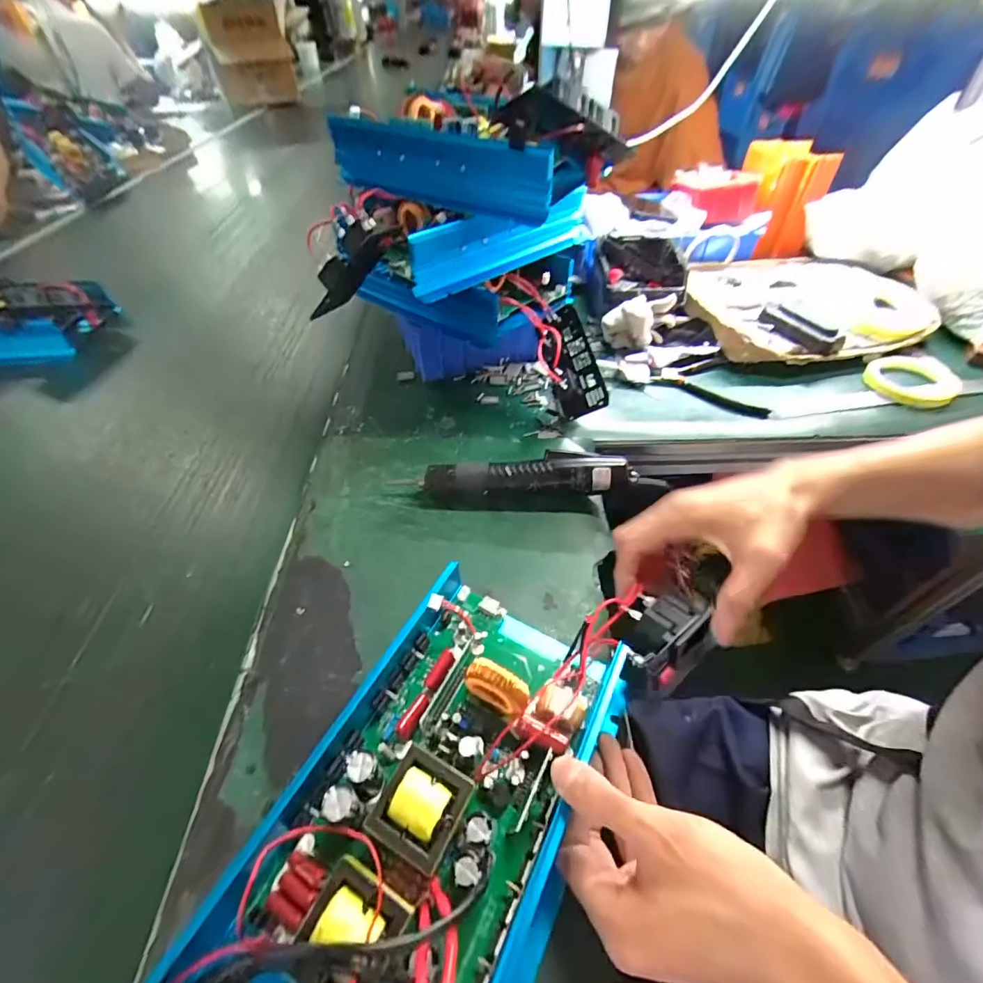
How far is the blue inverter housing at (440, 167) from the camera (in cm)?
43.9
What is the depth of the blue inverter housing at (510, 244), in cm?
49.2
